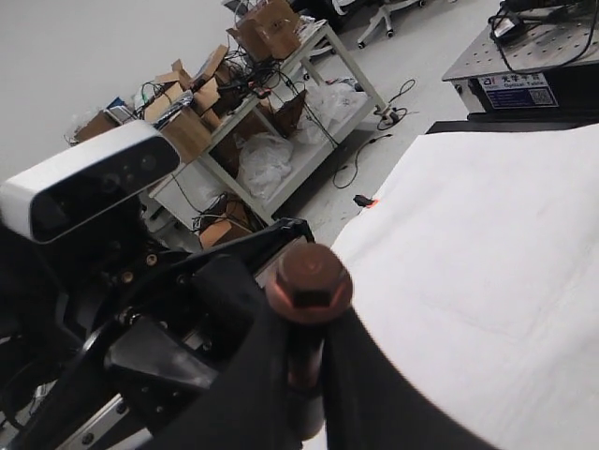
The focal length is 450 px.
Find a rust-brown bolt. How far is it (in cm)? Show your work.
Pixel: (311, 286)
Edges: (281, 259), (338, 316)
Span in pixels = √((338 − 281)² + (316 − 259)²) = 81 px
True span ≈ 1.8 cm
Depth = focal length × true span ÷ span in pixels = 450 × 1.8 ÷ 81 = 10.0 cm
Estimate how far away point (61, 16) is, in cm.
353.5
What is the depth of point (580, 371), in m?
0.393
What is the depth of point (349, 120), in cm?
260.4
